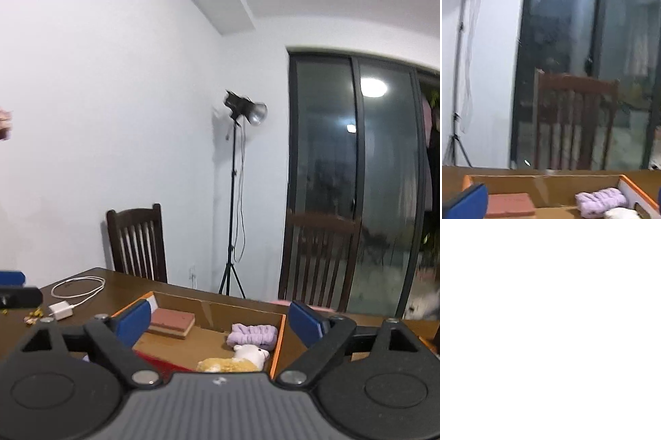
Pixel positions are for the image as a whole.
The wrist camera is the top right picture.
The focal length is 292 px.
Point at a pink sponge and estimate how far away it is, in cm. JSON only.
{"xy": [509, 207], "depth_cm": 49.9}
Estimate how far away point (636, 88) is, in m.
2.347
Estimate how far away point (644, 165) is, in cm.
249.8
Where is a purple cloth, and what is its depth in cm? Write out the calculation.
Position in the image: (600, 201)
Opposite edges: (577, 207), (626, 199)
Size in the image = sqrt((626 - 577)^2 + (207 - 199)^2) = 50 px
Physical size ≈ 10.0 cm
Depth = focal length * physical size / size in the image = 292 * 10.0 / 50 = 58.4 cm
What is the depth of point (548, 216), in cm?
54.2
